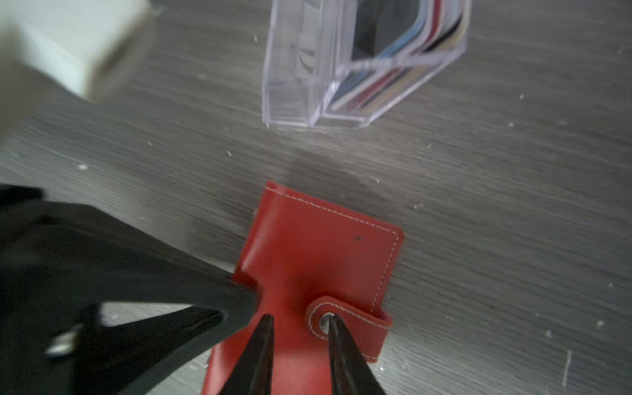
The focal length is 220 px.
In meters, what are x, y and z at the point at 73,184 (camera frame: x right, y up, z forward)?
(-0.173, 0.011, 0.167)

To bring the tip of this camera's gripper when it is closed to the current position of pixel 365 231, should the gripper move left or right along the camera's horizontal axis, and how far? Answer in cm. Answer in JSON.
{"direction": "right", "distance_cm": 3.1}

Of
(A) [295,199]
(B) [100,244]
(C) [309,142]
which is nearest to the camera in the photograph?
(B) [100,244]

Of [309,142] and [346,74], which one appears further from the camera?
[309,142]

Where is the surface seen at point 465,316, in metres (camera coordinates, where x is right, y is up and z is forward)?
(0.083, -0.056, 0.113)

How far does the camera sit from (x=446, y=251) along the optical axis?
116 mm

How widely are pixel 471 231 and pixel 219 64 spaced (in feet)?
0.577

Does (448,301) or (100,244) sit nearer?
(100,244)

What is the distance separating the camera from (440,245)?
11.7 centimetres

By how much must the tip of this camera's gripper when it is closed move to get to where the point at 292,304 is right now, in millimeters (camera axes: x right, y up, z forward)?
(-4, 3, 12)

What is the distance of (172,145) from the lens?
0.151 m

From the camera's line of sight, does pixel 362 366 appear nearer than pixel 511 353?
Yes

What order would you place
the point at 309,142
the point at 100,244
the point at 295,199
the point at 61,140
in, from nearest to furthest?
1. the point at 100,244
2. the point at 295,199
3. the point at 309,142
4. the point at 61,140

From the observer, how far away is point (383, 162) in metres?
0.124

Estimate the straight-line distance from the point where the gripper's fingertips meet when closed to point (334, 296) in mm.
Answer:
21

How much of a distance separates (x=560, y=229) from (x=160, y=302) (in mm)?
177

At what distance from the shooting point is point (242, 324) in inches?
4.14

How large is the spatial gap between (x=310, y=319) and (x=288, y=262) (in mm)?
26

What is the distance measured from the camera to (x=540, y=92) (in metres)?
0.110

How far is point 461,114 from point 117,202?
22.5cm

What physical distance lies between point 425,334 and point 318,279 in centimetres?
6.6

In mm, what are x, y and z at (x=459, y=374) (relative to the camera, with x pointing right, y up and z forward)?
(80, -84, 113)

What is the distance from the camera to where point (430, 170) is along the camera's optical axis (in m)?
0.119

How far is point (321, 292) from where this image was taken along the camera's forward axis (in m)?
0.106

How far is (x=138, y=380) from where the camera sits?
0.078 m

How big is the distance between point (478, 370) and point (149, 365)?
0.149m

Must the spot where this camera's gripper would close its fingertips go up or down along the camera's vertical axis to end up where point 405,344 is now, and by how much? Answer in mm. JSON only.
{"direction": "down", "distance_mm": 22}
